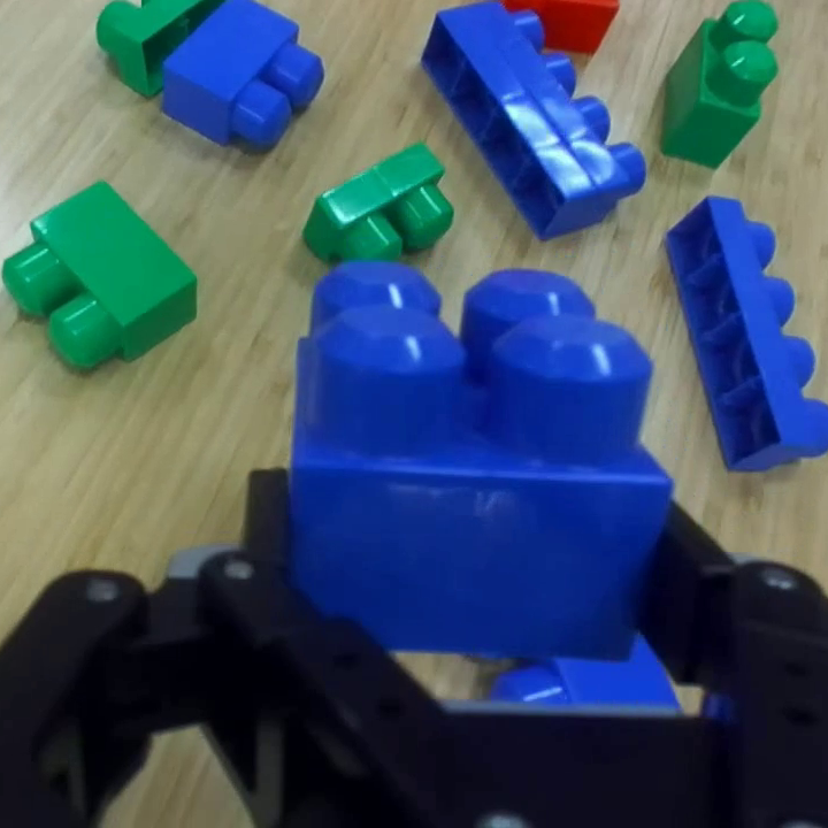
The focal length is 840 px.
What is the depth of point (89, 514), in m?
0.32
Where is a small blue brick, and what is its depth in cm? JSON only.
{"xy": [774, 427], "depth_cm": 34.0}
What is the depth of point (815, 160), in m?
0.45
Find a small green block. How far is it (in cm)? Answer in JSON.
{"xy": [723, 70], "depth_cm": 39.9}
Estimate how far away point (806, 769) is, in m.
0.08
